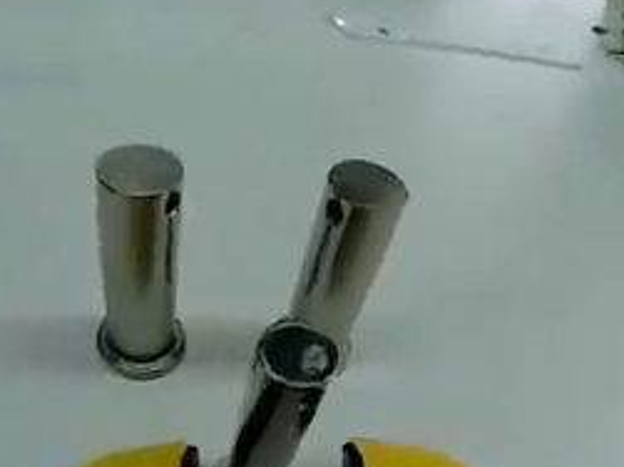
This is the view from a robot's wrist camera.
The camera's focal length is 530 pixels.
Side to side, the width of the metal pin at x=140, y=341 is about 1.9 centimetres.
The metal pin at x=140, y=341 is at a depth of 14.1 centimetres.
